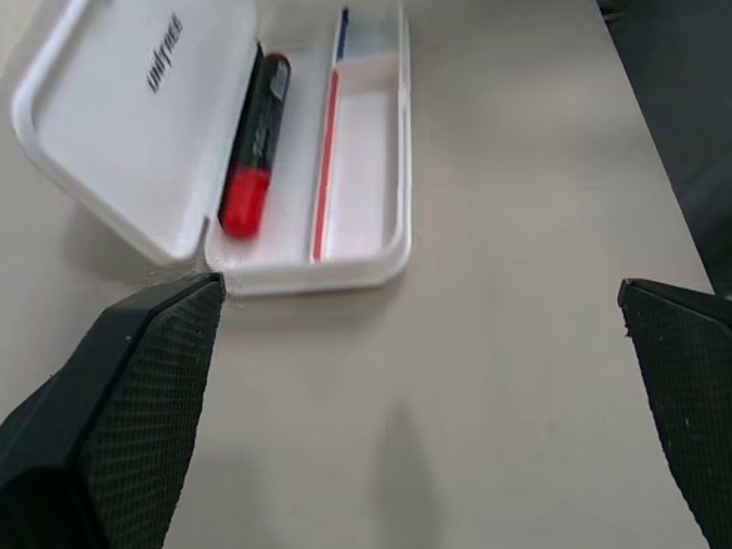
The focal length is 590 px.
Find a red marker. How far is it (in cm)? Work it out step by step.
Position in the image: (255, 152)
Opposite edges: (236, 142), (276, 149)
Span in pixels = √((276 − 236)² + (149 − 142)²) = 41 px
Physical span ≈ 1.7 cm
Depth = focal length × physical span ÷ span in pixels = 590 × 1.7 ÷ 41 = 24.5 cm
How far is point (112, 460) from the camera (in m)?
0.06
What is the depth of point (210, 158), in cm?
25.2
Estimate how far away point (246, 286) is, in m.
0.23
